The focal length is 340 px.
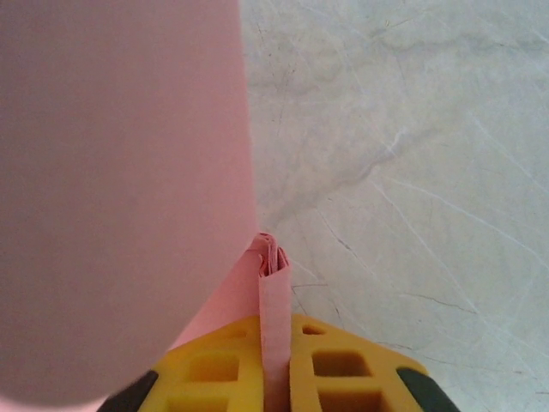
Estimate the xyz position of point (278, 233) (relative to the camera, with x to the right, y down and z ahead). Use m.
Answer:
(0.002, 0.008, 0.105)

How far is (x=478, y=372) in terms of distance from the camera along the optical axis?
106 millimetres

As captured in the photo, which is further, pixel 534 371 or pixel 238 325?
pixel 534 371

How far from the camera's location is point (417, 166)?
10.5 cm

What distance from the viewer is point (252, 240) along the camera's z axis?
0.109 meters

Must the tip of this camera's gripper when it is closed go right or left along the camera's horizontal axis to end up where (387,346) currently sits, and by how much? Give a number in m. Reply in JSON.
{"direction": "right", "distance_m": 0.035}

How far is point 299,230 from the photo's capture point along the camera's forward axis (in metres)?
0.105

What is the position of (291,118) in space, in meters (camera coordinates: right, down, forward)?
(0.006, -0.027, 0.105)

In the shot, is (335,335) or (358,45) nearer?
(335,335)

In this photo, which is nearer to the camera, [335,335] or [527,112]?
[335,335]

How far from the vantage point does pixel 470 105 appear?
0.106 metres

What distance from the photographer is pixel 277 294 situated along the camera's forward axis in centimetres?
7.2

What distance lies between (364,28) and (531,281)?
96mm

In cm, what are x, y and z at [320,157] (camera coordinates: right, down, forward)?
(1.6, -1.5, 10.5)

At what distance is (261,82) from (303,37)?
2.0 cm

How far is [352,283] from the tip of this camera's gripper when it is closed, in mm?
29

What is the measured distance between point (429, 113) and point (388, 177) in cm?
2.4

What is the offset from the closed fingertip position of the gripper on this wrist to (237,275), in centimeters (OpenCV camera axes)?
(-1.2, -1.3, 1.6)

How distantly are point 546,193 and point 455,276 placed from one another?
4.0cm

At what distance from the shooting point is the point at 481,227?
4.16 inches

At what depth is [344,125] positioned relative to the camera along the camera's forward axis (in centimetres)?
10.5

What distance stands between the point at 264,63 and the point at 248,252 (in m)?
0.060

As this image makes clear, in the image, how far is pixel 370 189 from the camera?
10.5 cm

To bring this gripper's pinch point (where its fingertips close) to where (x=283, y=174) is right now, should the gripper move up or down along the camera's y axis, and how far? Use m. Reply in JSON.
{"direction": "up", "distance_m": 0.045}

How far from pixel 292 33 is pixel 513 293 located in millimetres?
108
